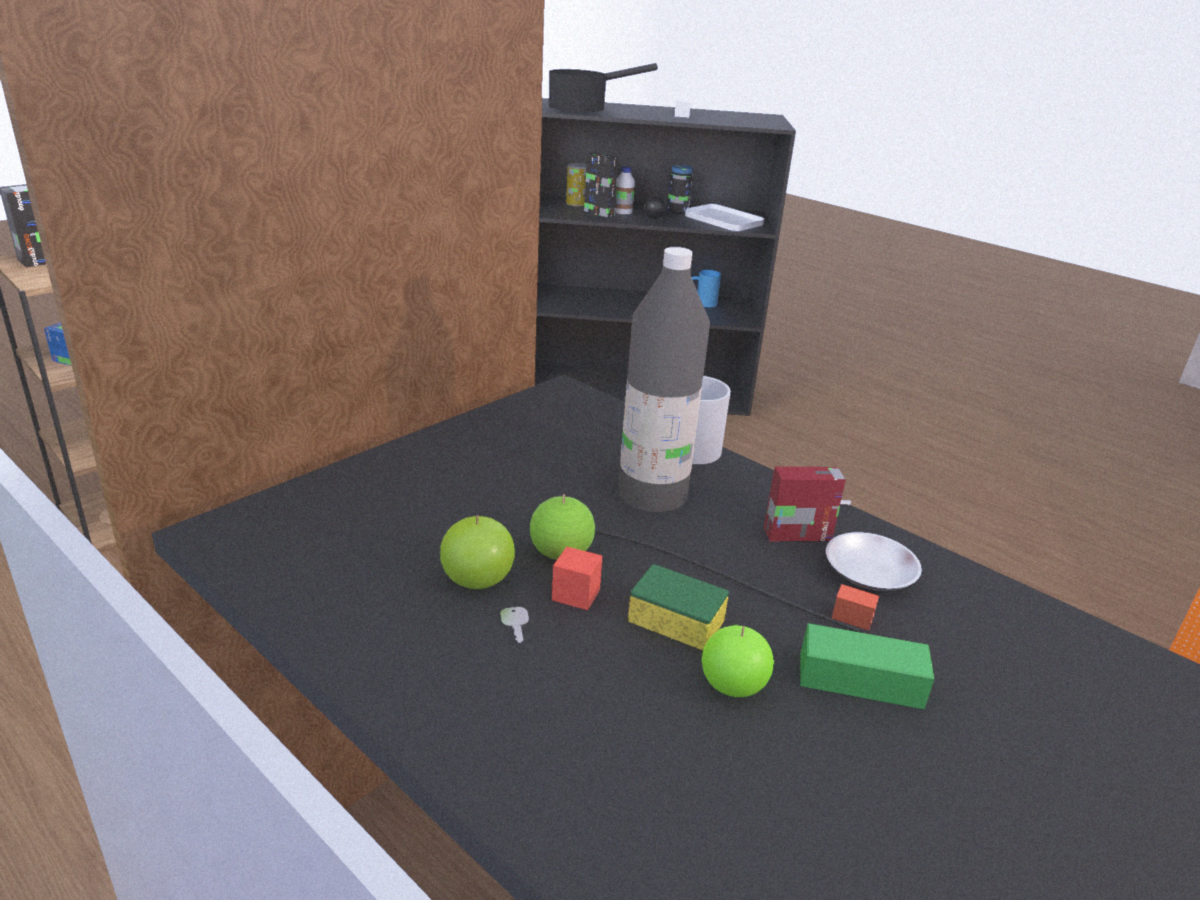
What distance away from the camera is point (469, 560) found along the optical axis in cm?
90.2

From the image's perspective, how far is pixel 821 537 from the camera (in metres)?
1.055

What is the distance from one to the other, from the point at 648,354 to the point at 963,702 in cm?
47.4

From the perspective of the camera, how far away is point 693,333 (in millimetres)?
985

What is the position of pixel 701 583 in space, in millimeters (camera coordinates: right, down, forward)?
(103, 135, 910)

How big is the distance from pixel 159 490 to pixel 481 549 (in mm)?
440

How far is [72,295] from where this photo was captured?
3.003 ft

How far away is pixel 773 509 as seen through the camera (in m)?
1.038

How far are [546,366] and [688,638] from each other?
2.371 metres

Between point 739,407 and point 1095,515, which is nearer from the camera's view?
point 1095,515

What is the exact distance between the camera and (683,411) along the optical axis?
103.1cm

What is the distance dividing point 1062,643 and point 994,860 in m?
0.310

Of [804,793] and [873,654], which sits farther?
[873,654]

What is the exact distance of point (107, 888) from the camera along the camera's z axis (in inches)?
55.10

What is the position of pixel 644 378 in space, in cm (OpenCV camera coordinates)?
(5.0, -8.1, 101.5)

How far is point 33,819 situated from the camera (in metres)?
1.497

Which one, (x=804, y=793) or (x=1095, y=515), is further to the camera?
(x=1095, y=515)
